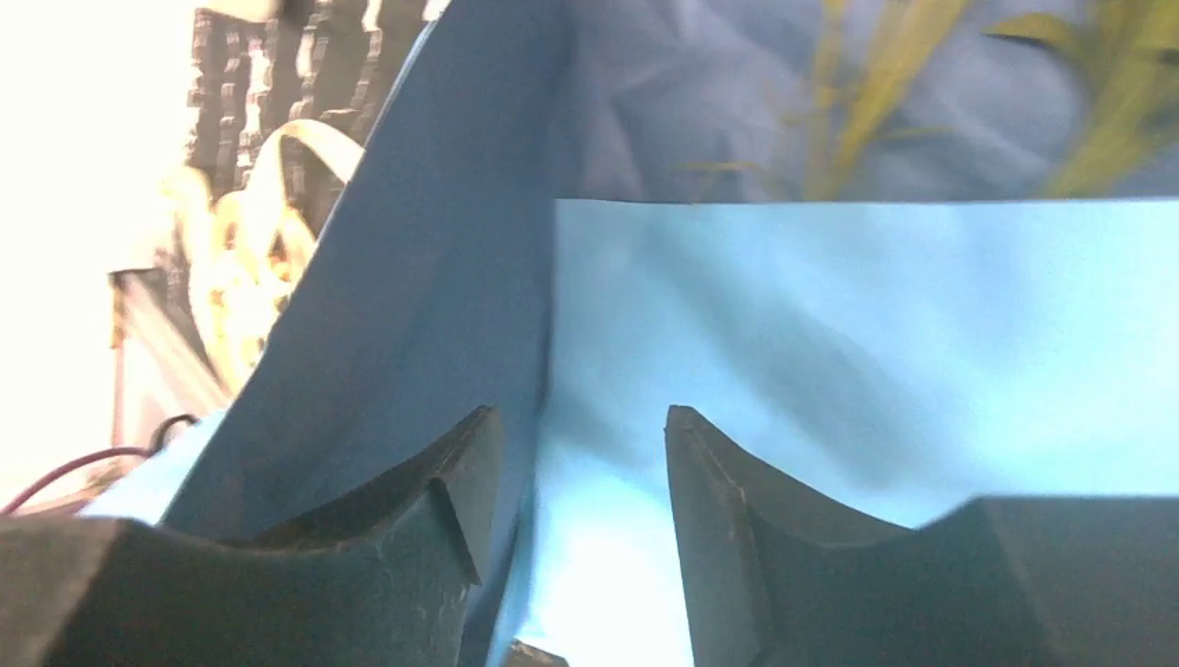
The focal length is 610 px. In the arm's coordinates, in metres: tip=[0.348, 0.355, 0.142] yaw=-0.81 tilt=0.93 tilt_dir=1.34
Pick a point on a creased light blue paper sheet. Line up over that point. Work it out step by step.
Creased light blue paper sheet: at (922, 348)
Going straight down, the gripper lands at: (737, 351)
Offset right in the image ≈ 0.065 m
Offset up in the image ≈ 0.006 m
Image right, in the arm's axes = (cos(yaw), sin(yaw)) = (cos(-0.81), sin(-0.81)) = (0.689, -0.724)
Image up, in the arm's axes = (-sin(yaw), cos(yaw)) = (0.724, 0.689)
Move = offset right * image right + offset up * image up = 0.065 * (0.689, -0.724) + 0.006 * (0.724, 0.689) = (0.049, -0.043) m
New position = tip + move = (0.348, 0.355) + (0.049, -0.043) = (0.397, 0.312) m
Length of the move = sqrt(0.049^2 + (-0.043)^2) = 0.065 m
Lined up before moving (within 0.02 m)? 0.065 >= 0.02, so no
